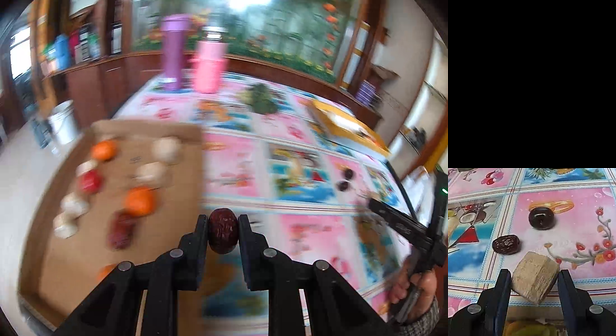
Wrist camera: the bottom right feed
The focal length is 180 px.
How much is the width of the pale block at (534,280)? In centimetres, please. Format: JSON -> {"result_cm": 2.7}
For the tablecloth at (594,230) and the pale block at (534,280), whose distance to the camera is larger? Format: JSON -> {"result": "tablecloth"}
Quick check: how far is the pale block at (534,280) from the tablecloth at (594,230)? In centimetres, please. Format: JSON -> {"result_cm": 10.0}
